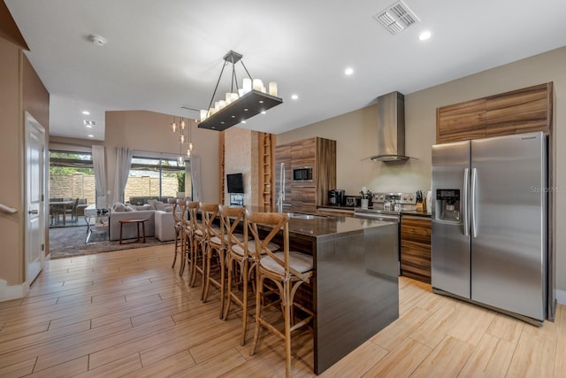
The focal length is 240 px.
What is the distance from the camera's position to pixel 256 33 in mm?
2449

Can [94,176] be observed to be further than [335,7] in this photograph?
Yes

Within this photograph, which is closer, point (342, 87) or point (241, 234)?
point (241, 234)

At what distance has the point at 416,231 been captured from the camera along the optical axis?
3262mm

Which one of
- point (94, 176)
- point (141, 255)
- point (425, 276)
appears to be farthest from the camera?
point (94, 176)

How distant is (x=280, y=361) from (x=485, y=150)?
283 centimetres

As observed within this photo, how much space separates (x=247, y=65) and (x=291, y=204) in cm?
316

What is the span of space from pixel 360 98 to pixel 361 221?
8.75 feet

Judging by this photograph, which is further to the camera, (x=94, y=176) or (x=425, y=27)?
(x=94, y=176)

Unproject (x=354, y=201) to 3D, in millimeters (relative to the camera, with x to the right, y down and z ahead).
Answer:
(1419, 247, 4805)

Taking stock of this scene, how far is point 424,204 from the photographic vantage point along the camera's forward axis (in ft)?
11.9

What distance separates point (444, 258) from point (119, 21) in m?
4.21

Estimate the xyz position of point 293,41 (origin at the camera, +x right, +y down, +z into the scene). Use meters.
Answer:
(0.11, -1.59, 2.59)

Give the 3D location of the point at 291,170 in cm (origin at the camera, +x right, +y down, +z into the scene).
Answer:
(19, -43, 552)

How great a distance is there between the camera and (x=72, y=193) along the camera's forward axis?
8.41 meters

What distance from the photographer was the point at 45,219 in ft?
13.3

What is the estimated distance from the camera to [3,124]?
273 centimetres

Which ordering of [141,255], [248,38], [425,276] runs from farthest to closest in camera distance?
1. [141,255]
2. [425,276]
3. [248,38]

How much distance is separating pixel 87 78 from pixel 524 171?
17.6 feet

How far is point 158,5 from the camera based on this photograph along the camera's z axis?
2072 millimetres

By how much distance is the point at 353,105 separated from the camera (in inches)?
180

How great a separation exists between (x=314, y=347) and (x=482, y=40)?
134 inches

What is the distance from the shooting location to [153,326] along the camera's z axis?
2.22 m
